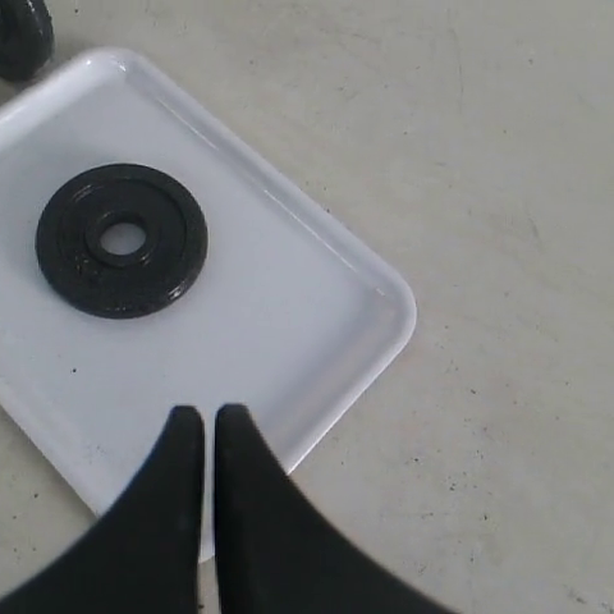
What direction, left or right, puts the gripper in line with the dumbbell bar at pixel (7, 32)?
left
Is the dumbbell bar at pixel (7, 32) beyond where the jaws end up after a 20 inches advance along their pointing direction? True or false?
false
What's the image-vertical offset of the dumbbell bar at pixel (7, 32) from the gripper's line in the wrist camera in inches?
up: 3.1 inches
